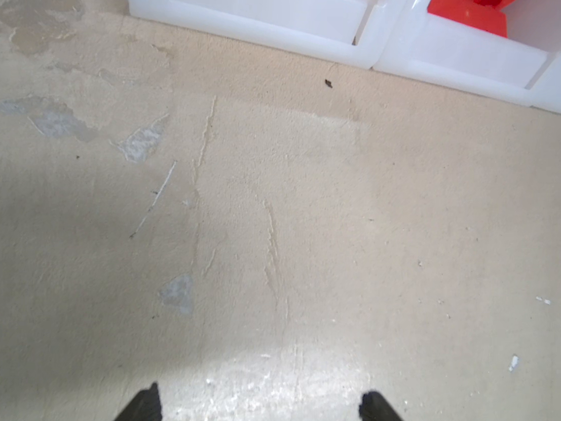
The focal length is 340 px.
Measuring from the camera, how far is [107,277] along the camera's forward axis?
0.487 ft

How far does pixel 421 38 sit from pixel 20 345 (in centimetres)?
22.0

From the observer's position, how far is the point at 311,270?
184 millimetres

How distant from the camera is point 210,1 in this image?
0.138m

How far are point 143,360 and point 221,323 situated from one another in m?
0.038

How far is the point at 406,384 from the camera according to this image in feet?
0.644

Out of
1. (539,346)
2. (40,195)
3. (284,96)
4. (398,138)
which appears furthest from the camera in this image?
(539,346)

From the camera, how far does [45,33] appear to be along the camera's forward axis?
0.497ft

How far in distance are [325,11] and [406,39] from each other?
43 millimetres

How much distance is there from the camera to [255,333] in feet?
0.555

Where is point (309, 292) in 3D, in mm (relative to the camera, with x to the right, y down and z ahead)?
(15, 41, 182)

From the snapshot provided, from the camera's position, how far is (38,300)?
13.8cm

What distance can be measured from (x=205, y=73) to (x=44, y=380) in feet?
0.492

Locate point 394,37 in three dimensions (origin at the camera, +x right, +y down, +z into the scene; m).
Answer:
(0.053, -0.076, 0.165)

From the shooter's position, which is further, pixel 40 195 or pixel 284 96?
pixel 284 96

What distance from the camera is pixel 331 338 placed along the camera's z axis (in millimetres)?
183

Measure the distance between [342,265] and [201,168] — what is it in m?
0.091

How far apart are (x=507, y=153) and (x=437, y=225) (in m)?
0.081

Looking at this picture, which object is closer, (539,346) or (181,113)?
(181,113)

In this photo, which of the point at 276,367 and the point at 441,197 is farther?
the point at 441,197

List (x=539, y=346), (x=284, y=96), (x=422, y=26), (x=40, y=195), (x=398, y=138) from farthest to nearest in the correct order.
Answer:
(x=539, y=346), (x=398, y=138), (x=284, y=96), (x=422, y=26), (x=40, y=195)

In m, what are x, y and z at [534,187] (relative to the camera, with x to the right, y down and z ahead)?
(0.180, -0.015, 0.252)

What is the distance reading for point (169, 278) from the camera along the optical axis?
0.518 feet
